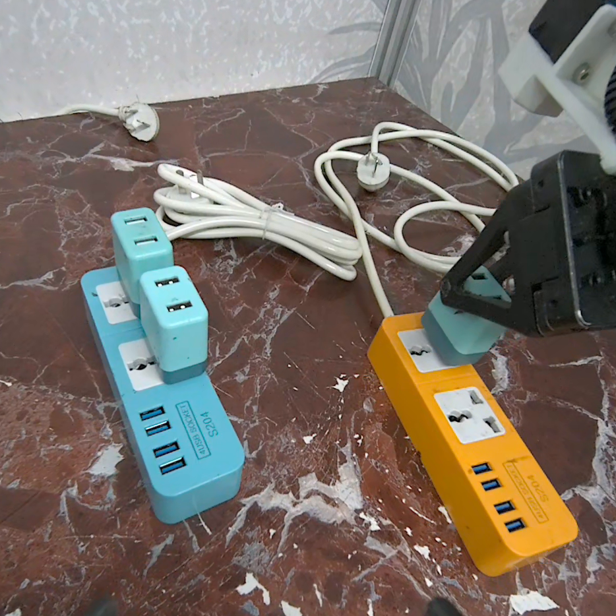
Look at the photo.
What's the minimum gripper opening that fits around the orange power strip at <468, 423>? -> 5.6 centimeters.
Straight-line distance, the blue power strip at <168, 416> to the orange power strip at <468, 423>? -> 17.6 centimeters.
